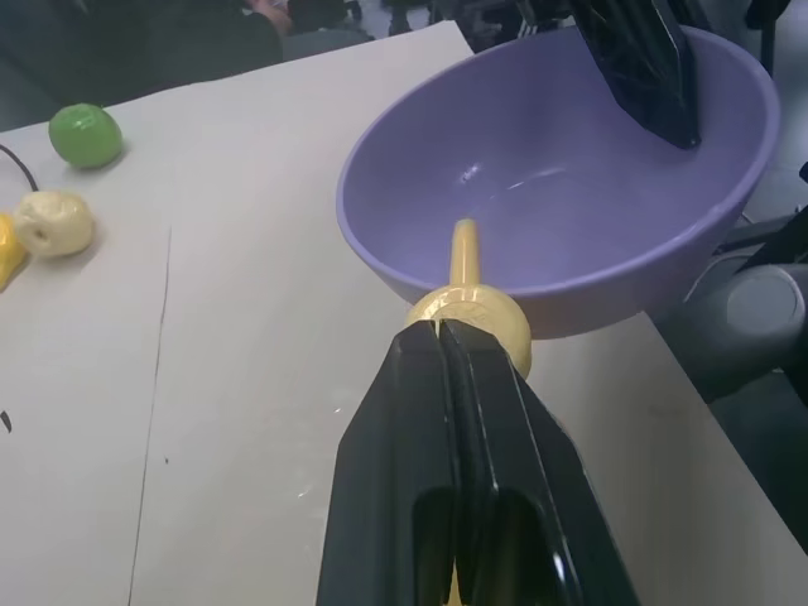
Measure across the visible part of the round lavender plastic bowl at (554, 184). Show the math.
True size ≈ 13.1 cm
Endpoints: (356, 251), (778, 110)
Size in the image = sqrt((778 - 356)^2 + (251 - 110)^2) = 445 px
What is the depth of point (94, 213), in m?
0.540
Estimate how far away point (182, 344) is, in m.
0.402
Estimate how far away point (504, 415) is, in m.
0.064
